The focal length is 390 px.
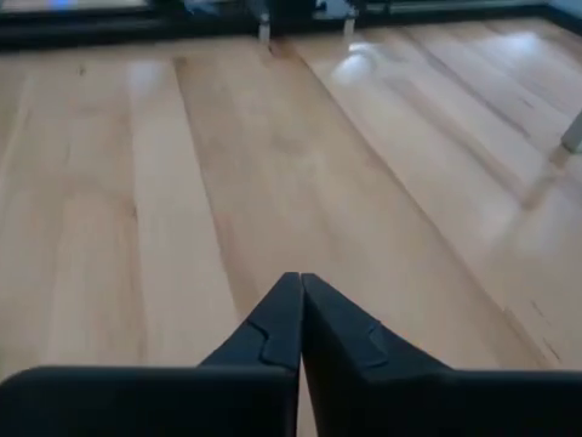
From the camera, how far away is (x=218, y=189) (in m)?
0.27

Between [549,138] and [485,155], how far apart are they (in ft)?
0.24

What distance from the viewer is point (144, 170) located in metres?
0.28

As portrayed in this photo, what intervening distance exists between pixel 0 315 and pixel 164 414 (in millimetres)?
208

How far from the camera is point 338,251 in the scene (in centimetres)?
23.9

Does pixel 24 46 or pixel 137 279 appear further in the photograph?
pixel 24 46

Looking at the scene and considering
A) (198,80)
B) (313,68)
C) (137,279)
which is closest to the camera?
(137,279)

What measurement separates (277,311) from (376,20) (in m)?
0.52

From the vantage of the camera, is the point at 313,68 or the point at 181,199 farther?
the point at 313,68

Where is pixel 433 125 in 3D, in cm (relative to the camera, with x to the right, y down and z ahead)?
(12.5, -8.2, 35.3)

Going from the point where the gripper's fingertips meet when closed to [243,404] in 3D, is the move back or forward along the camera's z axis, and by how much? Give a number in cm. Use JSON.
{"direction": "back", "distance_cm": 7.4}

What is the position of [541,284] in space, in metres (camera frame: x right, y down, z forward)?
(0.145, 0.038, 0.234)

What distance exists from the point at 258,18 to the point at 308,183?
27.1 cm

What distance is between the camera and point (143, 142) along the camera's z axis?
30.2cm

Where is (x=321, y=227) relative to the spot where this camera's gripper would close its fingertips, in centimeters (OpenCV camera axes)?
(1.5, -1.4, 14.3)

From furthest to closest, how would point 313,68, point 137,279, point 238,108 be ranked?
point 313,68 → point 238,108 → point 137,279

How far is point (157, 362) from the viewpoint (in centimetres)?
18.1

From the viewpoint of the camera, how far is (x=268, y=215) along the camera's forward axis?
256 millimetres

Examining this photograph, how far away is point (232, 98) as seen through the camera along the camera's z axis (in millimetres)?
359

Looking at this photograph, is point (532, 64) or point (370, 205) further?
point (532, 64)

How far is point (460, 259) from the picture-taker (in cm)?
24.3

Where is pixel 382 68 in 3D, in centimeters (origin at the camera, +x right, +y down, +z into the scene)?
(9.8, -16.1, 43.0)

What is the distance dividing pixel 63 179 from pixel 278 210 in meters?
0.15

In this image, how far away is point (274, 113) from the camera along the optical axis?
1.139 ft

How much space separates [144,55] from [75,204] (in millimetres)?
233

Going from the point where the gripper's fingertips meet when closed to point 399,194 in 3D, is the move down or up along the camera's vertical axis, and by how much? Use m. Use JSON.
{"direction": "up", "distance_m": 0.036}

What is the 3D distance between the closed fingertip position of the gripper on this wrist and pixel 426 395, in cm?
7.1
